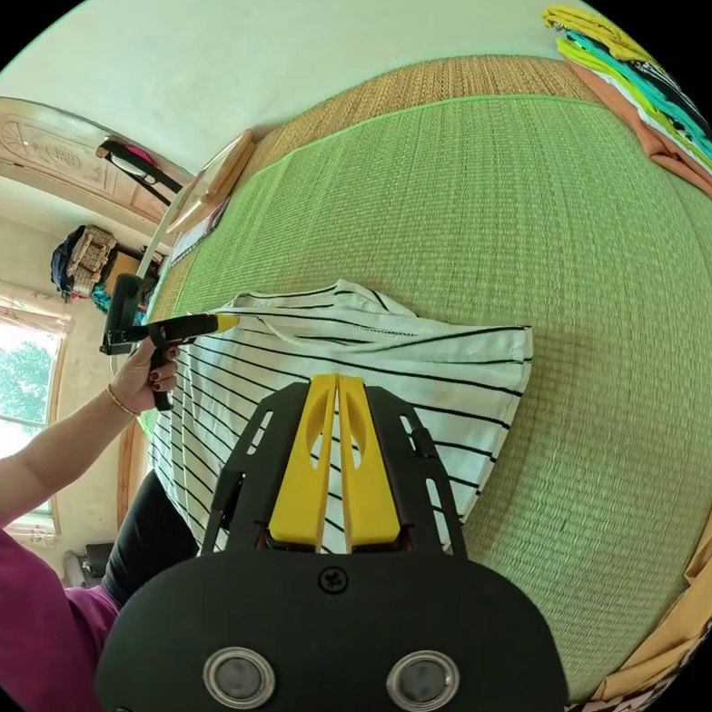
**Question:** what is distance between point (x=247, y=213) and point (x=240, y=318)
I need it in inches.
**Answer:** 12.8in

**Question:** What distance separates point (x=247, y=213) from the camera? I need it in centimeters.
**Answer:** 52.2cm

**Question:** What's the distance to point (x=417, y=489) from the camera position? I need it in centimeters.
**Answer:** 6.8cm

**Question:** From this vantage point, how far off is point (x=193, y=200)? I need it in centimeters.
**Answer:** 68.1cm

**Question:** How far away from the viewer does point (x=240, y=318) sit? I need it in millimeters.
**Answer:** 374mm

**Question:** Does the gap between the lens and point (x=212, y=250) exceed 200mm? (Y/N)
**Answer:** Y

